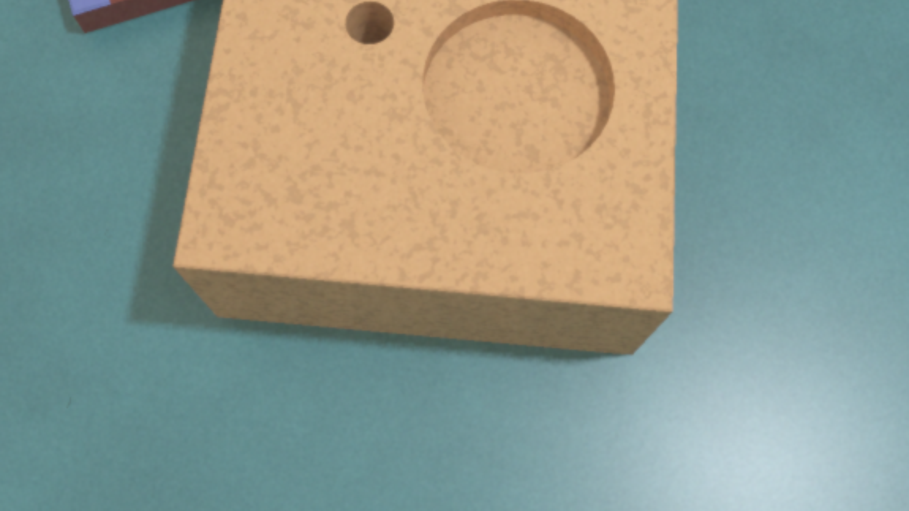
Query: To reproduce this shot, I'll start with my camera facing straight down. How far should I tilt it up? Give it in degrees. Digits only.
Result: 17
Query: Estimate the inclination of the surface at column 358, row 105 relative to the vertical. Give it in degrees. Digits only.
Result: 90
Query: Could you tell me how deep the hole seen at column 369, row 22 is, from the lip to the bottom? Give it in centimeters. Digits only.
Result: 1.9
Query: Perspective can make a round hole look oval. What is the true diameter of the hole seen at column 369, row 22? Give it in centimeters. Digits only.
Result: 1.2
